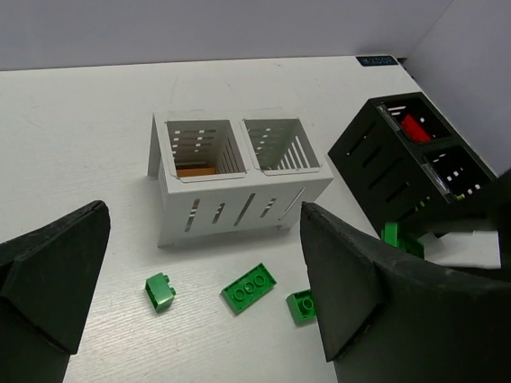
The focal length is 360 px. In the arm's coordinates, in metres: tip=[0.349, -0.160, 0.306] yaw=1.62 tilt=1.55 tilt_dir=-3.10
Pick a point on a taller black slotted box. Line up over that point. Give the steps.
Taller black slotted box: pixel (401, 159)
Going straight down, the gripper lands at: (148, 350)
Error right in the picture ≈ 0.293 m
Error up in the picture ≈ 0.216 m
Picture right, in the arm's axes = (cos(yaw), sin(yaw)) = (cos(1.62), sin(1.62)) = (-0.049, 0.999)
Picture up, in the arm's axes = (-sin(yaw), cos(yaw)) = (-0.999, -0.049)
Move = error right × picture right + error up × picture up = 0.293 × (-0.049, 0.999) + 0.216 × (-0.999, -0.049) = (-0.230, 0.282) m
Target = tip + move = (0.349, -0.160) + (-0.230, 0.282) = (0.119, 0.122) m
Distance to move = √((-0.230)² + 0.282²) = 0.364 m
Lined up to begin with (within 0.02 m)? 0.364 ≥ 0.02, so no
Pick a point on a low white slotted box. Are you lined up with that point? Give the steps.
Low white slotted box: pixel (265, 155)
Going straight down, the gripper lands at: (148, 350)
Error right in the picture ≈ 0.127 m
Error up in the picture ≈ 0.238 m
Picture right, in the arm's axes = (cos(yaw), sin(yaw)) = (cos(1.62), sin(1.62)) = (-0.049, 0.999)
Picture up, in the arm's axes = (-sin(yaw), cos(yaw)) = (-0.999, -0.049)
Move = error right × picture right + error up × picture up = 0.127 × (-0.049, 0.999) + 0.238 × (-0.999, -0.049) = (-0.244, 0.115) m
Target = tip + move = (0.349, -0.160) + (-0.244, 0.115) = (0.105, -0.045) m
Distance to move = √((-0.244)² + 0.115²) = 0.270 m
Lined up (within 0.02 m)? 0.270 ≥ 0.02, so no
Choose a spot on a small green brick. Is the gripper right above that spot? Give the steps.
Small green brick: pixel (257, 281)
Going straight down, the gripper lands at: (148, 350)
Error right in the picture ≈ 0.124 m
Error up in the picture ≈ 0.081 m
Picture right, in the arm's axes = (cos(yaw), sin(yaw)) = (cos(1.62), sin(1.62)) = (-0.049, 0.999)
Picture up, in the arm's axes = (-sin(yaw), cos(yaw)) = (-0.999, -0.049)
Move = error right × picture right + error up × picture up = 0.124 × (-0.049, 0.999) + 0.081 × (-0.999, -0.049) = (-0.087, 0.120) m
Target = tip + move = (0.349, -0.160) + (-0.087, 0.120) = (0.262, -0.040) m
Distance to move = √((-0.087)² + 0.120²) = 0.148 m
Lined up (within 0.02 m)? 0.148 ≥ 0.02, so no
